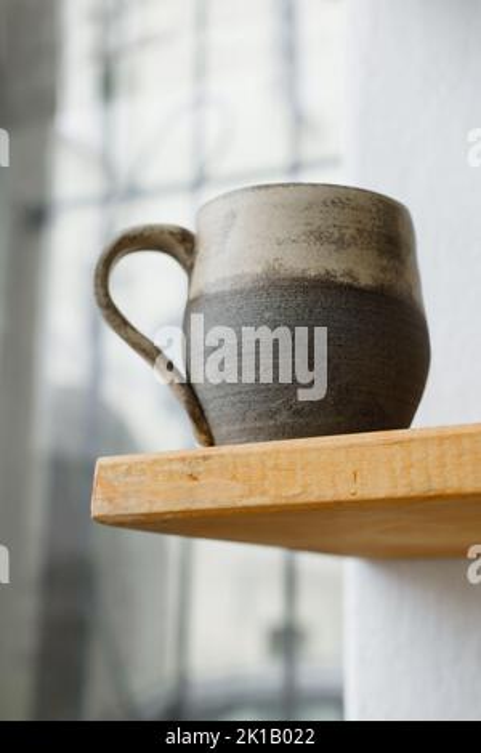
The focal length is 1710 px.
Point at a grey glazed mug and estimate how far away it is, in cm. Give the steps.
Location: (294, 290)
Edge pixels: (105, 252), (428, 348)
Apparent size = sqrt((428 - 105)**2 + (348 - 252)**2) = 337 px
Real size ~ 12.3 cm
Distance from the camera = focal length * real size / apparent size = 1710 * 12.3 / 337 = 62.4 cm
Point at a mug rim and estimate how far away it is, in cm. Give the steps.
Location: (300, 185)
Edge pixels: (202, 204), (404, 204)
Apparent size = 404 - 202 = 202 px
Real size ~ 7.5 cm
Distance from the camera = focal length * real size / apparent size = 1710 * 7.5 / 202 = 63.5 cm
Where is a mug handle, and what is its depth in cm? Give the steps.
Location: (127, 330)
Edge pixels: (132, 228), (199, 442)
Apparent size = sqrt((199 - 132)**2 + (442 - 228)**2) = 224 px
Real size ~ 8.6 cm
Distance from the camera = focal length * real size / apparent size = 1710 * 8.6 / 224 = 65.7 cm
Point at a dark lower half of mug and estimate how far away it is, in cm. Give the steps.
Location: (351, 362)
Edge pixels: (188, 366), (428, 356)
Apparent size = sqrt((428 - 188)**2 + (366 - 356)**2) = 240 px
Real size ~ 8.6 cm
Distance from the camera = focal length * real size / apparent size = 1710 * 8.6 / 240 = 61.3 cm
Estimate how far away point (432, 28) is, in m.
0.837
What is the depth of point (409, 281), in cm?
64.1
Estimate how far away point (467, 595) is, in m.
0.776
